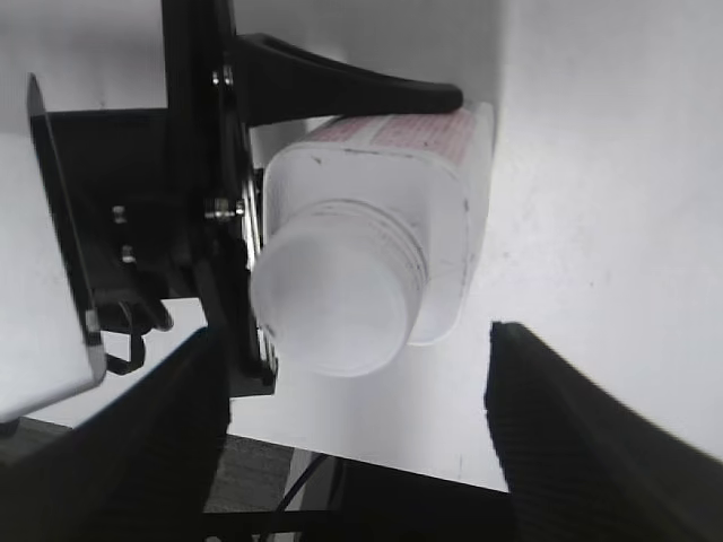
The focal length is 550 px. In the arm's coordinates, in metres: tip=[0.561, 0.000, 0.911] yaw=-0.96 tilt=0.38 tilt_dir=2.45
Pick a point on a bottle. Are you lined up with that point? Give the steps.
Bottle: at (435, 192)
Going straight down, the gripper lands at: (363, 358)
Error right in the picture ≈ 0.007 m
Error up in the picture ≈ 0.027 m
Picture right, in the arm's axes = (cos(yaw), sin(yaw)) = (cos(-0.96), sin(-0.96)) = (0.574, -0.819)
Picture up, in the arm's axes = (-sin(yaw), cos(yaw)) = (0.819, 0.574)
Move = error right × picture right + error up × picture up = 0.007 × (0.574, -0.819) + 0.027 × (0.819, 0.574) = (0.026, 0.010) m
Goal = tip + move = (0.561, 0.000) + (0.026, 0.010) = (0.587, 0.010) m
Distance to move = √(0.026² + 0.010²) = 0.028 m
Lined up (within 0.02 m)? 0.028 ≥ 0.02, so no
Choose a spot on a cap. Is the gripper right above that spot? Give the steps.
Cap: at (333, 298)
Going straight down, the gripper lands at: (363, 358)
Error right in the picture ≈ -0.007 m
Error up in the picture ≈ 0.012 m
Picture right, in the arm's axes = (cos(yaw), sin(yaw)) = (cos(-0.96), sin(-0.96)) = (0.574, -0.819)
Picture up, in the arm's axes = (-sin(yaw), cos(yaw)) = (0.819, 0.574)
Move = error right × picture right + error up × picture up = -0.007 × (0.574, -0.819) + 0.012 × (0.819, 0.574) = (0.006, 0.013) m
Goal = tip + move = (0.561, 0.000) + (0.006, 0.013) = (0.567, 0.013) m
Distance to move = √(0.006² + 0.013²) = 0.014 m
Lined up (within 0.02 m)? 0.014 < 0.02, so yes
